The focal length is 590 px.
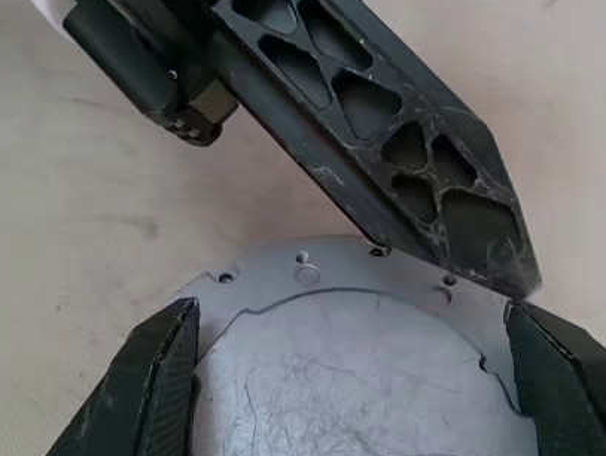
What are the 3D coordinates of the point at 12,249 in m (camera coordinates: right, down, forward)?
(-0.076, 0.006, 0.152)

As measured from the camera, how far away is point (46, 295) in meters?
0.14

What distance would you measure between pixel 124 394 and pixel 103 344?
6.5cm

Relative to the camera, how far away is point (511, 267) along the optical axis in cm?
10.1

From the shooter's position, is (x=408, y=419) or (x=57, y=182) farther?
(x=57, y=182)

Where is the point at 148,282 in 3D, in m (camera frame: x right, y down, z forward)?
(-0.040, 0.014, 0.149)

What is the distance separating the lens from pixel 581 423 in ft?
0.25

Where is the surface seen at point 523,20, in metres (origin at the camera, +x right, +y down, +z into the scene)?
(0.081, -0.076, 0.217)

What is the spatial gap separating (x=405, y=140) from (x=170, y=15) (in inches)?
1.80

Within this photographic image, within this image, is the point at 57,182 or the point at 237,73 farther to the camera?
the point at 57,182

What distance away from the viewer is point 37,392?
128 millimetres

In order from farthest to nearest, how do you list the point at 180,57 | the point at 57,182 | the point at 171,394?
the point at 57,182 > the point at 180,57 > the point at 171,394

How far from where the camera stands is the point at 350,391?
0.309 ft

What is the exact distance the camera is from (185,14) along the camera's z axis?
0.10 metres

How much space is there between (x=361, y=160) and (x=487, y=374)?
0.04 m

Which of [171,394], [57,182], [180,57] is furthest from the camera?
[57,182]

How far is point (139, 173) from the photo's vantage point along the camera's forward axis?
17.3 cm

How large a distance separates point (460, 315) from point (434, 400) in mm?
17

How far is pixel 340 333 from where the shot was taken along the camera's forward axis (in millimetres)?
101

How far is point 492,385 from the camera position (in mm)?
96

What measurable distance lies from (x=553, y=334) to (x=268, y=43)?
65 mm

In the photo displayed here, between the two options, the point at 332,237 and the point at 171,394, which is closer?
the point at 171,394

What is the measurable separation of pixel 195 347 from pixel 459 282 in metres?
0.05
